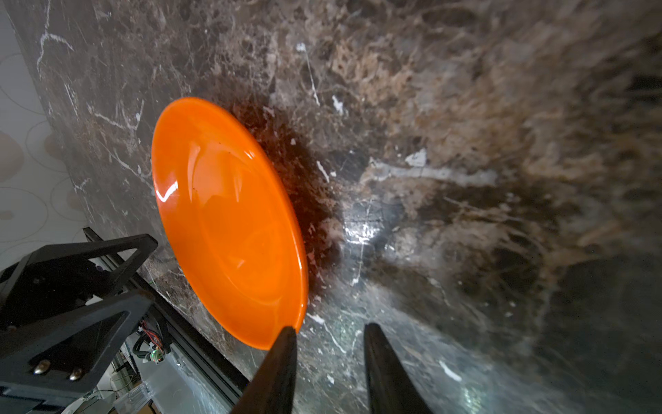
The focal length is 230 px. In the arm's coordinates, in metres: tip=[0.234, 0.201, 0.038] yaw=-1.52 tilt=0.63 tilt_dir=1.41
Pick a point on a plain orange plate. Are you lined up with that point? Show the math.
Plain orange plate: pixel (228, 219)
Going straight down, the gripper lands at: (360, 297)
Offset right in the picture ≈ -0.097 m
Offset up in the picture ≈ 0.019 m
Picture right, in the arm's axes = (cos(yaw), sin(yaw)) = (cos(-1.52), sin(-1.52)) = (0.051, -0.999)
Picture up, in the arm's axes = (-sin(yaw), cos(yaw)) = (0.999, 0.051)
Move = offset right · picture right + offset up · picture up = -0.097 · (0.051, -0.999) + 0.019 · (0.999, 0.051) = (0.014, 0.098) m
Goal = tip + move = (0.234, 0.201) + (0.014, 0.098) = (0.248, 0.299) m
Length of the move = √(0.014² + 0.098²) = 0.099 m
Lined up (within 0.02 m)? 0.099 ≥ 0.02, so no
